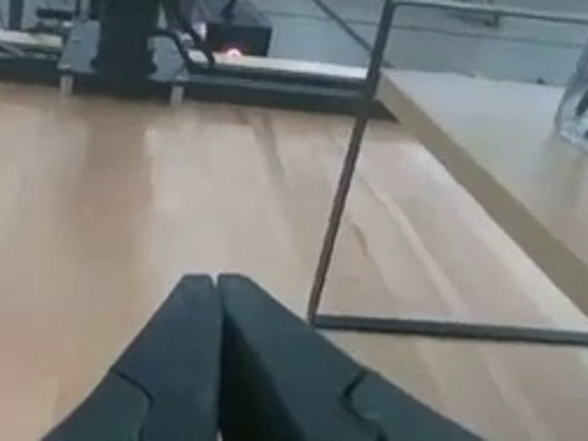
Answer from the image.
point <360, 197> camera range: 0.60 metres
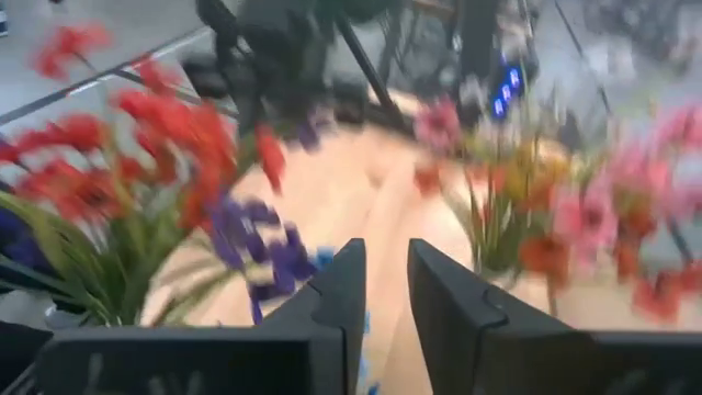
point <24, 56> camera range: 2.10 metres
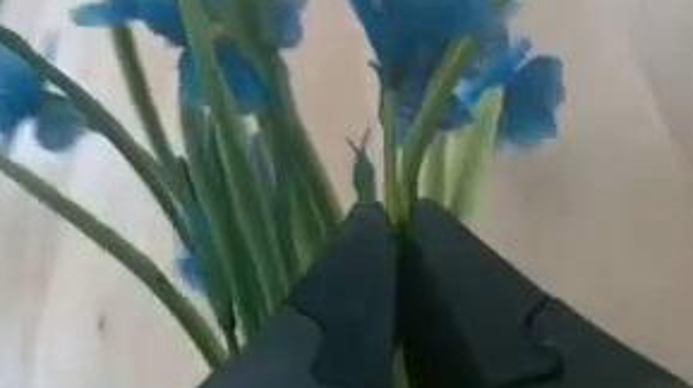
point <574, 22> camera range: 0.28 metres
